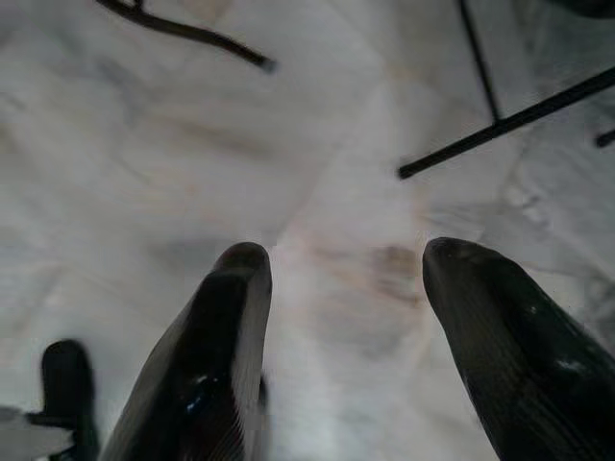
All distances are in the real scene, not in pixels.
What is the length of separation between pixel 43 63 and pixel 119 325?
0.59 meters

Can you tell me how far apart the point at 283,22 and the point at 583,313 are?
850 millimetres

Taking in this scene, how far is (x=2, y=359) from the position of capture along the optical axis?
0.59 meters

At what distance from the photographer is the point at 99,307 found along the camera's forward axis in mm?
617

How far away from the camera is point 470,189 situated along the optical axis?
755 mm

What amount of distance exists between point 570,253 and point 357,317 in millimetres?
474

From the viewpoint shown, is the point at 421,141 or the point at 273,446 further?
the point at 421,141

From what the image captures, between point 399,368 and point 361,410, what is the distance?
9.3cm

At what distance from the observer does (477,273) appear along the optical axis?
0.07 metres

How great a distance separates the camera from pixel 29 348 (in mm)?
595

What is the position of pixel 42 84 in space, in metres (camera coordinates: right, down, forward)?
(-0.538, -0.293, 0.783)

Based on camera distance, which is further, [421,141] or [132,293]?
[421,141]

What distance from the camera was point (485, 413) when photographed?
72mm

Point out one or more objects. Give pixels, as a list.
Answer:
- floor [289,173]

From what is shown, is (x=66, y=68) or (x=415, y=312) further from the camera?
(x=66, y=68)

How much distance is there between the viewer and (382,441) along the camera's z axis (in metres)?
0.63

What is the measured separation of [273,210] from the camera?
68.5 cm

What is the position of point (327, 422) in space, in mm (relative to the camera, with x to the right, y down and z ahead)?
(32, 316, 627)
